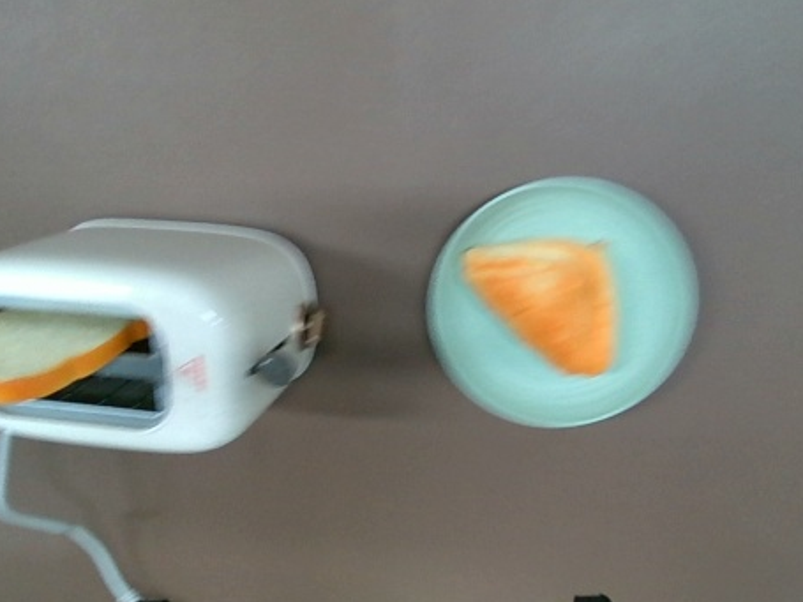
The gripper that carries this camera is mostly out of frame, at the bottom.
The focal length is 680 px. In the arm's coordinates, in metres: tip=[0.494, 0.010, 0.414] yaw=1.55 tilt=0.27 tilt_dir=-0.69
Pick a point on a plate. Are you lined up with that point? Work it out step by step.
Plate: pixel (498, 373)
Spot straight below the gripper: (496, 257)
Gap right in the picture ≈ 0.000 m
Gap up in the picture ≈ -0.103 m
Picture right, in the arm's axes = (cos(yaw), sin(yaw)) = (cos(1.55), sin(1.55)) = (0.021, 1.000)
Picture up, in the arm's axes = (-sin(yaw), cos(yaw)) = (-1.000, 0.021)
Move = gap right × picture right + gap up × picture up = 0.000 × (0.021, 1.000) + (-0.103) × (-1.000, 0.021) = (0.103, -0.002) m
Goal = tip + move = (0.494, 0.010) + (0.103, -0.002) = (0.597, 0.008) m
Distance to move = √(0.103² + (-0.002)²) = 0.103 m
Lined up (within 0.02 m)? 0.103 ≥ 0.02, so no
